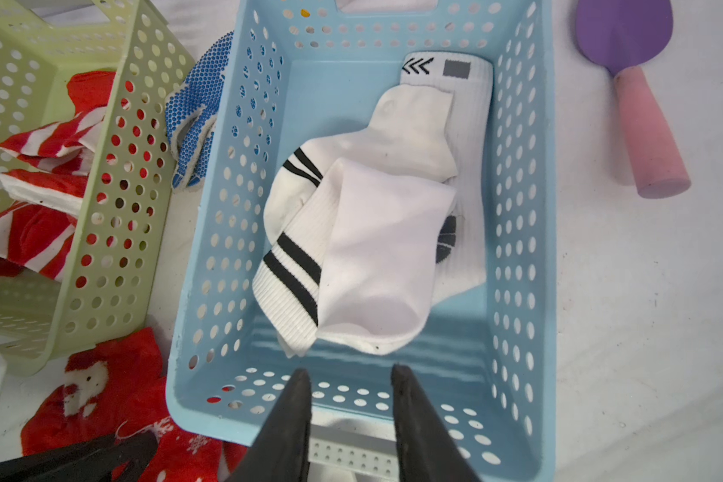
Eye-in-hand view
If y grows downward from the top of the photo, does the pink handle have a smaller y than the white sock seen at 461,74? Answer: no
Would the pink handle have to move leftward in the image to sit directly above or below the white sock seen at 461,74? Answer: yes
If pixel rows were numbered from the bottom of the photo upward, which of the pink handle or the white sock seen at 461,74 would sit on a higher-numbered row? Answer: the white sock
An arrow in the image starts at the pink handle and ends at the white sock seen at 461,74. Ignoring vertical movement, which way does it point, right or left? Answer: left
